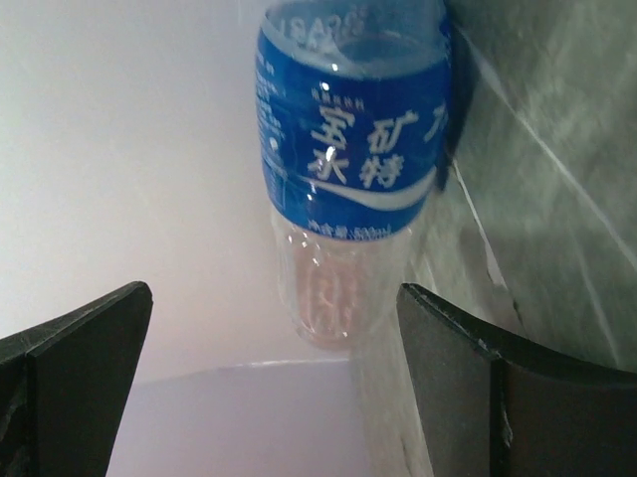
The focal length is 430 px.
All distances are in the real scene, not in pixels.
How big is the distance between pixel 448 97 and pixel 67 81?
0.488ft

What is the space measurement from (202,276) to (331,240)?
8.55 inches

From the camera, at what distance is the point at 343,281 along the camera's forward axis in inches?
7.42

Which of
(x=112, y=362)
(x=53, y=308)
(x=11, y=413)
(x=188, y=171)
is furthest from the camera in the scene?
(x=53, y=308)

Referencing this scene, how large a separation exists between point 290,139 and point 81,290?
29.2cm

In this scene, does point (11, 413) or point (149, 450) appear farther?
point (149, 450)

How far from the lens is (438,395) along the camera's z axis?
0.111m

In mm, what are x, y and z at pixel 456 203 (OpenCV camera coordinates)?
(49, -13, 158)

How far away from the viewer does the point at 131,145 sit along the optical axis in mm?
207

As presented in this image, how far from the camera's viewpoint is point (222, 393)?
0.628 m

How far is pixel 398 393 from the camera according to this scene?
0.302 meters

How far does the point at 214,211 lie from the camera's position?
26.7 cm

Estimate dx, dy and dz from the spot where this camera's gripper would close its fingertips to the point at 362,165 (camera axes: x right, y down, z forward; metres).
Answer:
(0.029, -0.040, -0.016)

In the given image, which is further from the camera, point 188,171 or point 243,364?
point 243,364

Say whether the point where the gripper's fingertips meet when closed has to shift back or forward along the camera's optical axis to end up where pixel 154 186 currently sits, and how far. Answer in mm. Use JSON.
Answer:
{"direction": "forward", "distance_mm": 89}

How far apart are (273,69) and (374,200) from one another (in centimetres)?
5.2

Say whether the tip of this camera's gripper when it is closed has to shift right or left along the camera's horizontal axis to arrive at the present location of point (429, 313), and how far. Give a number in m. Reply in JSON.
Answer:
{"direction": "right", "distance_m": 0.045}

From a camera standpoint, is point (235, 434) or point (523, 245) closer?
point (523, 245)

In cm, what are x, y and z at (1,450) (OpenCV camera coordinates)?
(-5.4, 3.6, 6.9)

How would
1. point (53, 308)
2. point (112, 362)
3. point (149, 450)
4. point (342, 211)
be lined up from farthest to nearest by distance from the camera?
1. point (149, 450)
2. point (53, 308)
3. point (342, 211)
4. point (112, 362)

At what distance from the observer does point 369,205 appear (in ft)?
0.479

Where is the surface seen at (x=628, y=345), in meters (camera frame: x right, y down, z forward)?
(0.059, 0.020, 0.086)

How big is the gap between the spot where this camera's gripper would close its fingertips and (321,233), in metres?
0.029

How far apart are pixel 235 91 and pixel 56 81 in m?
0.073

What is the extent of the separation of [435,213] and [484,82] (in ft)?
0.209

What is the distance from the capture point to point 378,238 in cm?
16.3

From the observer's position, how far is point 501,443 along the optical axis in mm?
79
